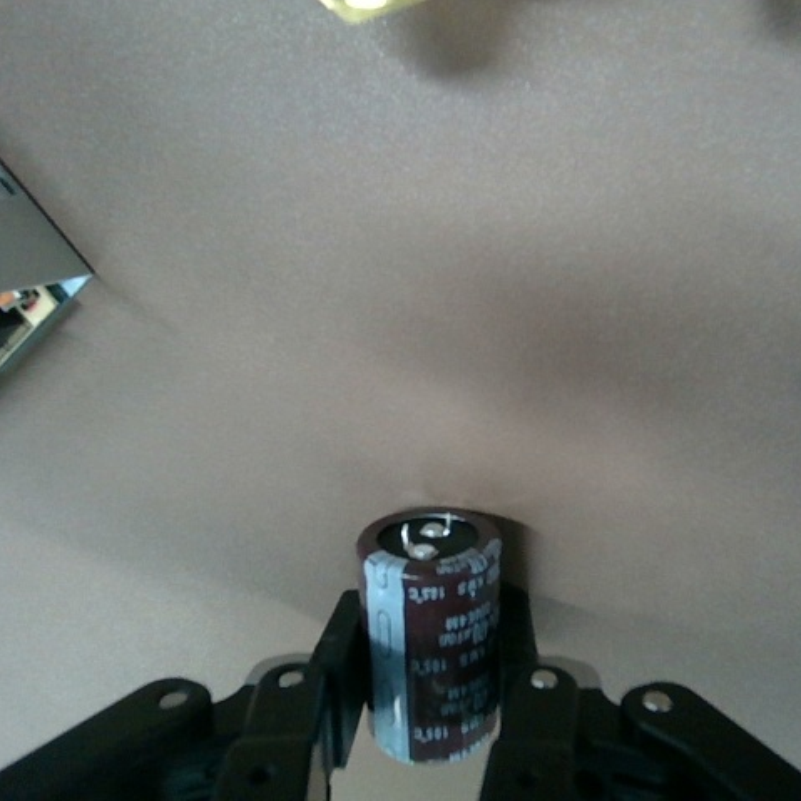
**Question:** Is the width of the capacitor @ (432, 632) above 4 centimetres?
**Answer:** No.

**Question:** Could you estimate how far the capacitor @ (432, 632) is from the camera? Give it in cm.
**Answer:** 12.7

